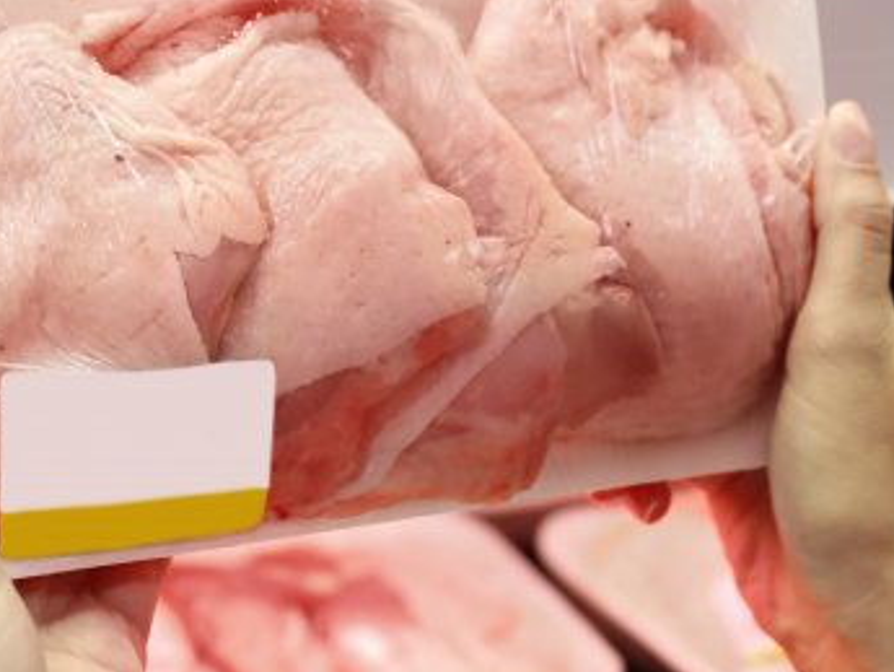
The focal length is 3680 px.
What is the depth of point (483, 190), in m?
0.898
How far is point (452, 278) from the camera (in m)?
0.886
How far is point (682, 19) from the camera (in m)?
0.939
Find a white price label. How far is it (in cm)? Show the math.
Position in the image: (133, 457)
Opposite edges: (1, 478), (273, 429)
Size in the image = √((273 − 1)² + (478 − 429)²) = 276 px
Physical size ≈ 6.5 cm
Distance = focal length × physical size ÷ size in the image = 3680 × 6.5 ÷ 276 = 86.7 cm
